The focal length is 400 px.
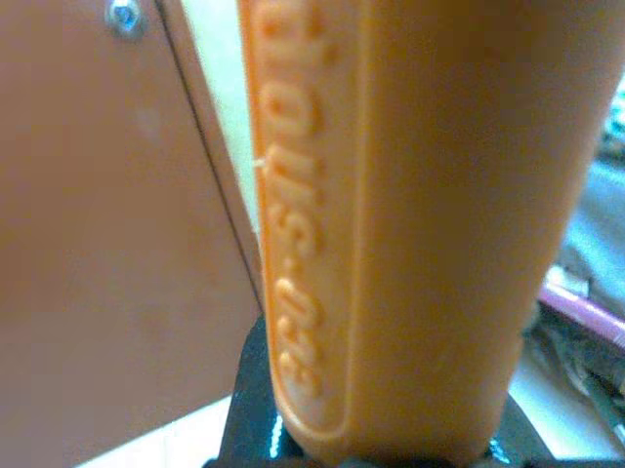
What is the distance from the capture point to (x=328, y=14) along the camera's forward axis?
43mm

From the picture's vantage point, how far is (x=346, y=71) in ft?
0.14

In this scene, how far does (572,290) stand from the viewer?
2.191 feet

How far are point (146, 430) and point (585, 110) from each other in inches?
47.10

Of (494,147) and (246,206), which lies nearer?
(494,147)

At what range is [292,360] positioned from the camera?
0.07 meters

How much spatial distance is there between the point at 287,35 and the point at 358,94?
0.01m

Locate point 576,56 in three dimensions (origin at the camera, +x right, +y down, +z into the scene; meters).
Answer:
(0.027, -0.018, 0.041)

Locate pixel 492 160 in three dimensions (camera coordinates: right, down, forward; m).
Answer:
(0.020, -0.008, 0.045)

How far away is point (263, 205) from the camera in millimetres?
61

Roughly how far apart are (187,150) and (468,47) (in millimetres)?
770

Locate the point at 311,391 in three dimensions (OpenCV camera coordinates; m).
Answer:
(-0.001, 0.026, 0.066)

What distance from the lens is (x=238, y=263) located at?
901 mm

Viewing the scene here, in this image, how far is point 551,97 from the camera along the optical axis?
0.04 meters

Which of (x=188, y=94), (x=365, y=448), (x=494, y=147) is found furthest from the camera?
(x=188, y=94)

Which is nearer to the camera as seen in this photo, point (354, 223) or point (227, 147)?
point (354, 223)

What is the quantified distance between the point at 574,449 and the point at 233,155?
865 mm

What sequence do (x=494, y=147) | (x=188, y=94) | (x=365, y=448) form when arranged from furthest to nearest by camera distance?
1. (x=188, y=94)
2. (x=365, y=448)
3. (x=494, y=147)

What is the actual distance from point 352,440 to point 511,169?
0.05 metres

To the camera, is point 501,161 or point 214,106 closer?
point 501,161

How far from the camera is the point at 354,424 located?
6.3cm

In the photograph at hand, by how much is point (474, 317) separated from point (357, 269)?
1.7 centimetres

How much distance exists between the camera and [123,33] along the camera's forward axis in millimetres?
630
